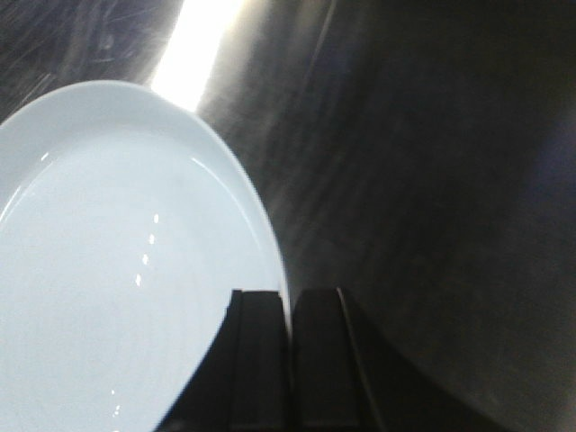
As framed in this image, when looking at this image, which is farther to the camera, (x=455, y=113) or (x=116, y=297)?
(x=455, y=113)

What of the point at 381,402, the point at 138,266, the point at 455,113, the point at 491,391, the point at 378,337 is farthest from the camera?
the point at 455,113

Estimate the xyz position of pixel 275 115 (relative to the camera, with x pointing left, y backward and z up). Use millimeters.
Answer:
(6, -243, 46)

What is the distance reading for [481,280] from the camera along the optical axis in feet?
0.698

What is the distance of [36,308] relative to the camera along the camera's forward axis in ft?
0.552

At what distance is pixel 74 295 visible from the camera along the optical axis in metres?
0.165

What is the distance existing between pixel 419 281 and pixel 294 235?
0.208 ft

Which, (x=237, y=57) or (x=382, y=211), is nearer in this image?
(x=382, y=211)

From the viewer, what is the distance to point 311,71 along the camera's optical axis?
252mm

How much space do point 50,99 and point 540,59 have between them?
24.1 centimetres

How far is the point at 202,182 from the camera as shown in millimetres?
156

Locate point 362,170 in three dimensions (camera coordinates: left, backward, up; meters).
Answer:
(-0.039, -0.234, 0.016)

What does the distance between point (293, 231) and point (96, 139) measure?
0.329 ft

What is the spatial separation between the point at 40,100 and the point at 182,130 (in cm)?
5.6

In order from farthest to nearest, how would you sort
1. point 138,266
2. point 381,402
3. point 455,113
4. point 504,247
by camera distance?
point 455,113, point 504,247, point 138,266, point 381,402

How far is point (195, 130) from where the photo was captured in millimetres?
157

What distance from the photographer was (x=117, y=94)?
163mm

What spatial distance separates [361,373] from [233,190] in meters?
0.087

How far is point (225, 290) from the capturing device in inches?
5.85

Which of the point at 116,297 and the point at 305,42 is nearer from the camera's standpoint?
the point at 116,297

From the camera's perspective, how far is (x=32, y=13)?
1.063ft

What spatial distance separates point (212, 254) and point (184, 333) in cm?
2.8

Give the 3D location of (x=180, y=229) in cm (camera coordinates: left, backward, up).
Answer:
(3.7, -15.7, -1.0)
